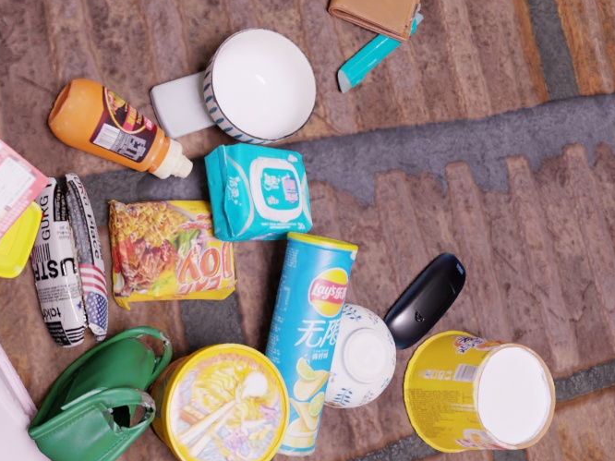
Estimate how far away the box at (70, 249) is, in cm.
80.0
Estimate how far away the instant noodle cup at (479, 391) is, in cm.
92.8
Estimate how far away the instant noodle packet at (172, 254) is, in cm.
84.9
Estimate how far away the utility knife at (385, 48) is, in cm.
100.4
